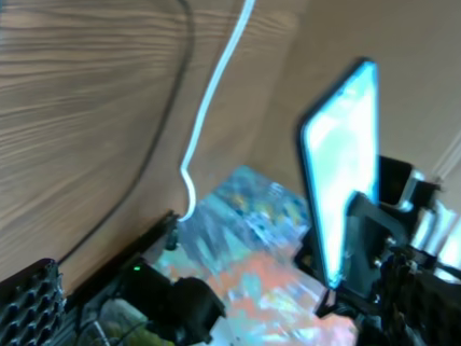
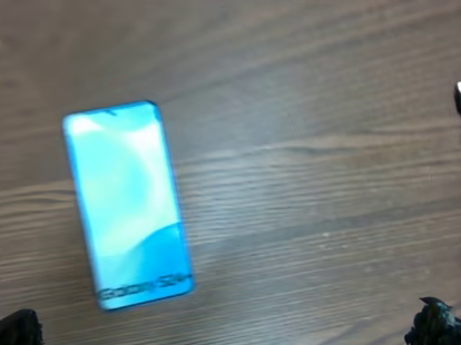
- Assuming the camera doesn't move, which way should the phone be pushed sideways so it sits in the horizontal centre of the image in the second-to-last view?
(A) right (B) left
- B
